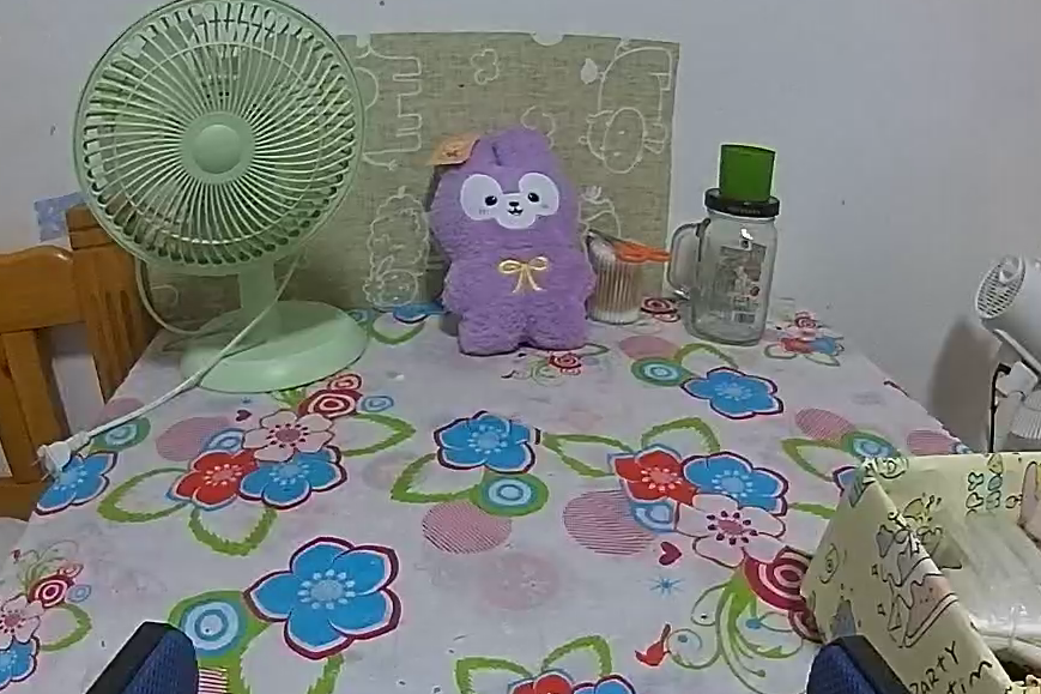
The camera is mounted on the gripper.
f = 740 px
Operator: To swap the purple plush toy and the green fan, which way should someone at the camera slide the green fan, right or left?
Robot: right
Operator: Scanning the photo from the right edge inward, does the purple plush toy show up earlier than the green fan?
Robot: yes
